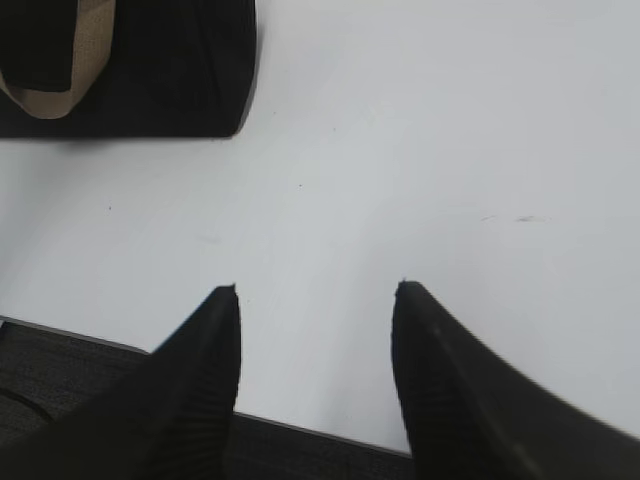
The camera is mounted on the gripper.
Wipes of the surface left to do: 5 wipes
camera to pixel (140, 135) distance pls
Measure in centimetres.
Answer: approximately 42.1cm
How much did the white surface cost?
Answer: Can't tell from the photo.
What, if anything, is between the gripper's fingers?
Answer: The gripper isn't holding anything.
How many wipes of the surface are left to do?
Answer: 5 wipes
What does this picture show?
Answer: A mostly bare white surface with a few faint marks, a black and tan object in the top left corner, and two dark gripper fingers at the bottom.
